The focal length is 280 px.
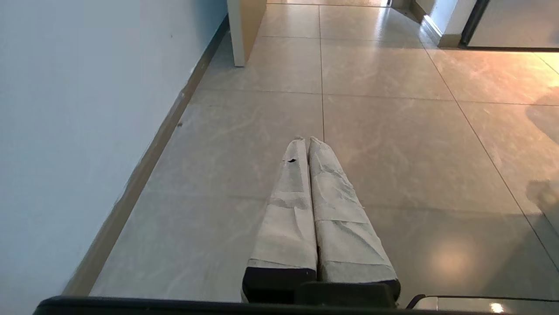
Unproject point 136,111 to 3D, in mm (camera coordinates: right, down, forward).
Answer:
(-449, -156, 886)

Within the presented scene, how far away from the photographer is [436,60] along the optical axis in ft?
5.12

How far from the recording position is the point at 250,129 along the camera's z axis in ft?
3.74

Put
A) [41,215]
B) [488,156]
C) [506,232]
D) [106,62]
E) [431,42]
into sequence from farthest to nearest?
[431,42], [488,156], [506,232], [106,62], [41,215]

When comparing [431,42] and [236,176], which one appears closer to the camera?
[236,176]

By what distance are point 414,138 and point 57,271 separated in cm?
117.2

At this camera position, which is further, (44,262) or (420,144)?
(420,144)

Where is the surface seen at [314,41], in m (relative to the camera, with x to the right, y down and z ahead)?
(0.213, -0.730, 1.722)

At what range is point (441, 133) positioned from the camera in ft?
3.71

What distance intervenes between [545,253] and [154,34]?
1.36m

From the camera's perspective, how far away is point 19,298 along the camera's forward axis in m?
0.54

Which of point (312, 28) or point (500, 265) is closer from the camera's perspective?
point (500, 265)

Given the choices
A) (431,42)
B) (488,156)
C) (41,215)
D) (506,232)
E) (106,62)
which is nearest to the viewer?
(41,215)

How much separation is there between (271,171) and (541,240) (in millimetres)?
820

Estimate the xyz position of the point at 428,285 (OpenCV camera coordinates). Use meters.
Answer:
(0.380, 0.315, 0.718)

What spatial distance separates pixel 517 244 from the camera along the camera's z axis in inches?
31.26

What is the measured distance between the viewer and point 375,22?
6.349ft

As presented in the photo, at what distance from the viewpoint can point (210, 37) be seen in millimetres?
1557

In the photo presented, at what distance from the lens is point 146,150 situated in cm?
95.5

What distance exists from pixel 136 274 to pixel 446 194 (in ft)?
3.12

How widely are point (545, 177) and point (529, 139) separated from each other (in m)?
0.21

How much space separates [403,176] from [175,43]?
3.293 feet

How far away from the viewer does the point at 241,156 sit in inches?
40.83
